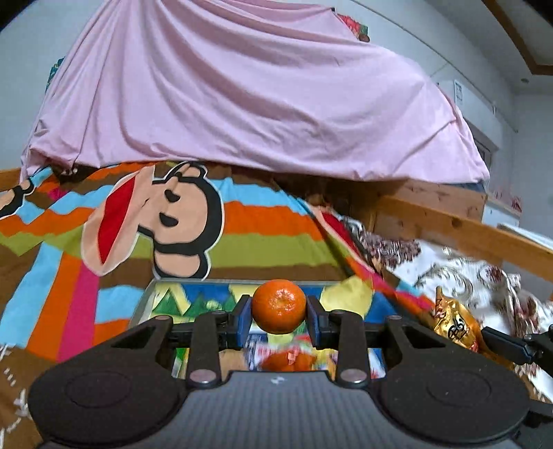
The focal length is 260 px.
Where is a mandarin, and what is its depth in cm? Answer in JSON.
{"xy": [278, 306], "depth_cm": 13.8}
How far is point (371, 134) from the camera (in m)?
0.67
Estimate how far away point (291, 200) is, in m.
0.65
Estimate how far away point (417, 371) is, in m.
0.06
